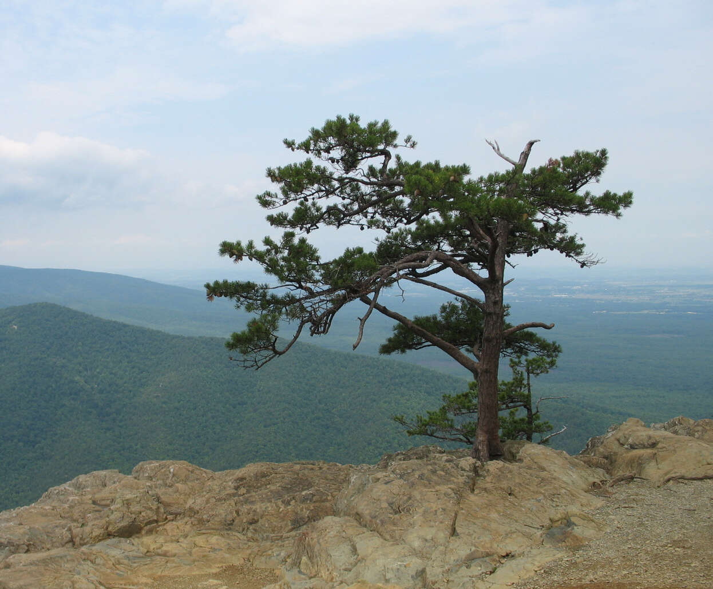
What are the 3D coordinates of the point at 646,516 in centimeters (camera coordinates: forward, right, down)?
(609, 346, 265)

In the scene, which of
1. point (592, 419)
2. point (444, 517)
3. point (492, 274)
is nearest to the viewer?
point (444, 517)

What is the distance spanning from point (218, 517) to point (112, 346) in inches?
2152

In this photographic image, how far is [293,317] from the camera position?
302 inches

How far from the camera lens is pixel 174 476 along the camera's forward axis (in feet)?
28.8

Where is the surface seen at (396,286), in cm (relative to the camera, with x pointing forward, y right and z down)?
(915, 72, -14)

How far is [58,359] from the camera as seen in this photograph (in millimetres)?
51156

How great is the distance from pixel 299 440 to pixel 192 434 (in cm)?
856

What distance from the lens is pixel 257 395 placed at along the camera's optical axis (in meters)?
46.3

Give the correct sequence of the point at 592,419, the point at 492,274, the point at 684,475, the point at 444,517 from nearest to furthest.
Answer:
the point at 444,517 < the point at 684,475 < the point at 492,274 < the point at 592,419

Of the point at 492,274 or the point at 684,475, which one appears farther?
the point at 492,274

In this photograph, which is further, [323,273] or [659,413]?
[659,413]

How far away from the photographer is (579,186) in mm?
9289

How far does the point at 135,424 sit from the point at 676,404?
162ft

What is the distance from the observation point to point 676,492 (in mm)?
6883

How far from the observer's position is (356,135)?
859cm

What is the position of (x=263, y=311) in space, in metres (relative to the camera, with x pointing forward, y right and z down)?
(7.98, -1.45, 0.27)

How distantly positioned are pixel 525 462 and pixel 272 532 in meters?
4.00

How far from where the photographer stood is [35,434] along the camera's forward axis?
38469 millimetres

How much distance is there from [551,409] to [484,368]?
3325 centimetres

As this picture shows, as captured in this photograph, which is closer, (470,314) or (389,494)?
(389,494)

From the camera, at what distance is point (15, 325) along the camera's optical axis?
5481cm

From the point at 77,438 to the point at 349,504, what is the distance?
132ft
